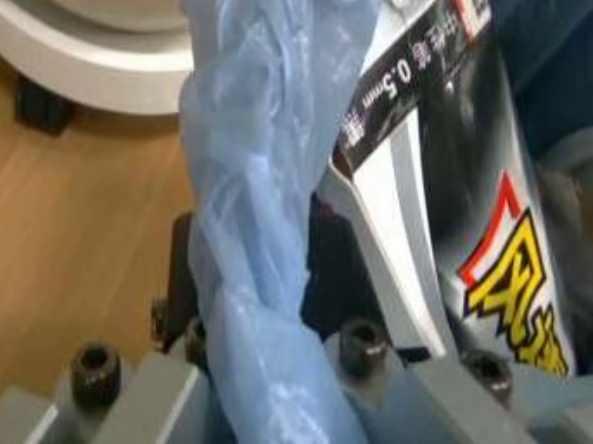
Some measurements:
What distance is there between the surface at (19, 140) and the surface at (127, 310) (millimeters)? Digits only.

180

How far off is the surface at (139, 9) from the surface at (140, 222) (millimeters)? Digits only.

162

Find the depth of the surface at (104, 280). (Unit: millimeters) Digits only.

505

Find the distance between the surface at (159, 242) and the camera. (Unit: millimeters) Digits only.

532

